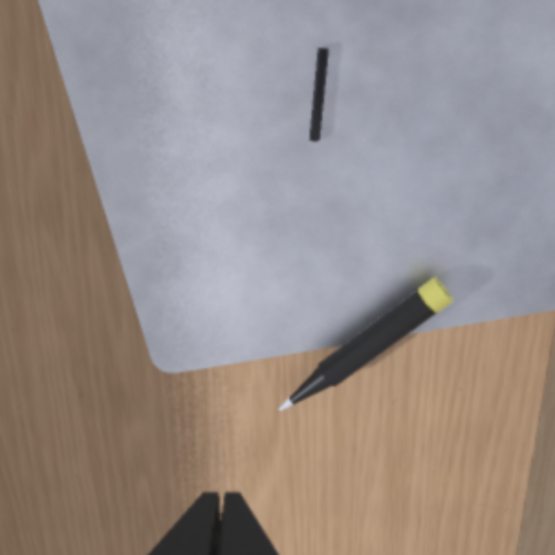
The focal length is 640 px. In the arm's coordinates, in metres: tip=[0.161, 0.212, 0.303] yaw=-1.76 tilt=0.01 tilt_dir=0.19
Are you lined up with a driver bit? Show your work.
Driver bit: pixel (319, 94)
Going straight down, the gripper lands at: (258, 167)
Error right in the image: about 0.034 m
Error up in the image: about 0.042 m
Image right, in the arm's axes = (cos(yaw), sin(yaw)) = (cos(-1.76), sin(-1.76)) = (-0.188, -0.982)
Image up, in the arm's axes = (-sin(yaw), cos(yaw)) = (0.982, -0.188)
Move = error right * image right + error up * image up = 0.034 * (-0.188, -0.982) + 0.042 * (0.982, -0.188) = (0.035, -0.041) m
Target = tip + move = (0.161, 0.212) + (0.035, -0.041) = (0.196, 0.171) m
Distance to move = sqrt(0.035^2 + (-0.041)^2) = 0.054 m
Lined up (within 0.02 m)? 0.054 >= 0.02, so no
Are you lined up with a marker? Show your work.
Marker: pixel (374, 339)
Going straight down, the gripper lands at: (258, 167)
Error right in the image: about 0.071 m
Error up in the image: about -0.105 m
Image right, in the arm's axes = (cos(yaw), sin(yaw)) = (cos(-1.76), sin(-1.76)) = (-0.188, -0.982)
Image up, in the arm's axes = (-sin(yaw), cos(yaw)) = (0.982, -0.188)
Move = error right * image right + error up * image up = 0.071 * (-0.188, -0.982) + (-0.105) * (0.982, -0.188) = (-0.116, -0.050) m
Target = tip + move = (0.161, 0.212) + (-0.116, -0.050) = (0.045, 0.162) m
Distance to move = sqrt((-0.116)^2 + (-0.050)^2) = 0.126 m
Lined up (within 0.02 m)? 0.126 >= 0.02, so no
